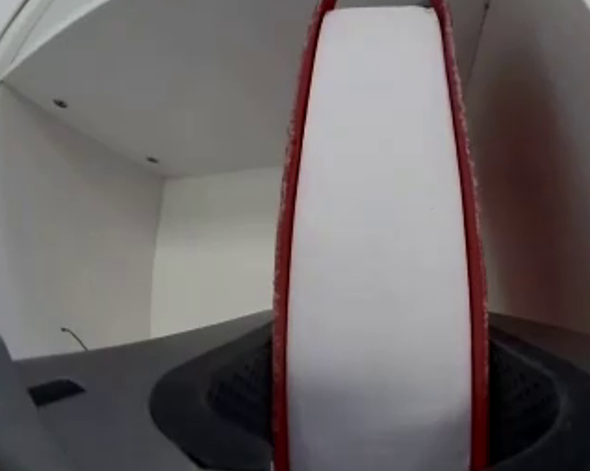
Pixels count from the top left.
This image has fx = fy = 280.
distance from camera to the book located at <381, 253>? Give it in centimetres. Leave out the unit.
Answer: 6.8
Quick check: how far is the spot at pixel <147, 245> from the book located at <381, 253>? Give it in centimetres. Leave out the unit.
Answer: 37.6
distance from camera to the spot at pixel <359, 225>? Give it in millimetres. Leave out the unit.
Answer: 70
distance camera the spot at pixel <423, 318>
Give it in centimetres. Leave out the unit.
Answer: 6.3
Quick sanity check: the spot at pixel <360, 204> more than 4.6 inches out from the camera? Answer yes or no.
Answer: No.
